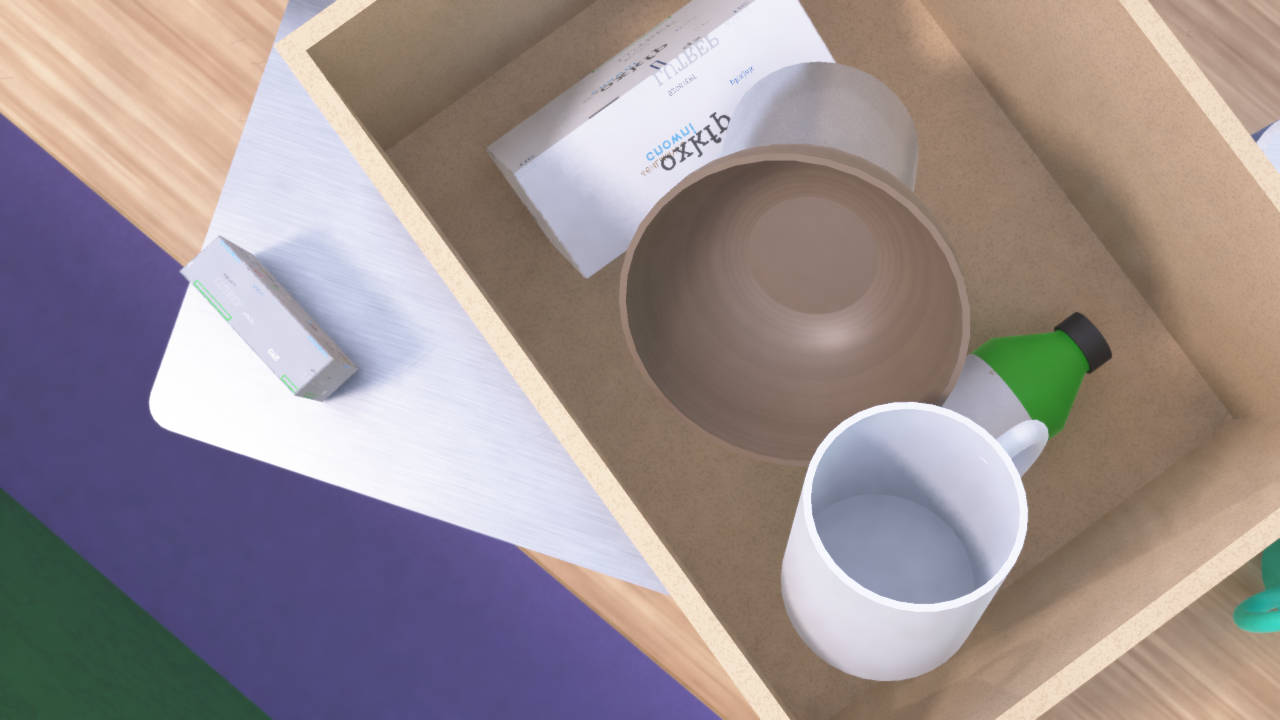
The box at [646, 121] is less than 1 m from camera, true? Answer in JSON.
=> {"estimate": true}
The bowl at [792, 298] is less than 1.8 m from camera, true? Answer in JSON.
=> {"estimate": true}
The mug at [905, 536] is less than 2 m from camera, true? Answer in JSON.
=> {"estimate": true}
